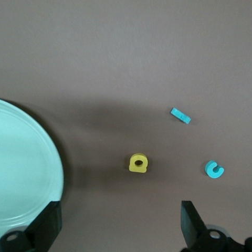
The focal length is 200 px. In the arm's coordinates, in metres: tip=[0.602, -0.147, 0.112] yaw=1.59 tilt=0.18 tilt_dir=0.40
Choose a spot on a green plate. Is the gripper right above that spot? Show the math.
Green plate: pixel (7, 168)
Spot straight below the gripper: (120, 151)
Offset right in the picture ≈ -0.150 m
Offset up in the picture ≈ -0.014 m
Picture right, in the arm's axes = (cos(yaw), sin(yaw)) = (cos(1.59), sin(1.59)) = (-0.019, 1.000)
Picture up, in the arm's axes = (-sin(yaw), cos(yaw)) = (-1.000, -0.019)
Move = offset right * picture right + offset up * picture up = -0.150 * (-0.019, 1.000) + (-0.014) * (-1.000, -0.019) = (0.017, -0.150) m
New position = tip + move = (0.602, -0.147) + (0.017, -0.150) = (0.619, -0.297) m
Length of the move = sqrt(0.017^2 + (-0.150)^2) = 0.151 m
Lined up (within 0.02 m)? 0.151 >= 0.02, so no
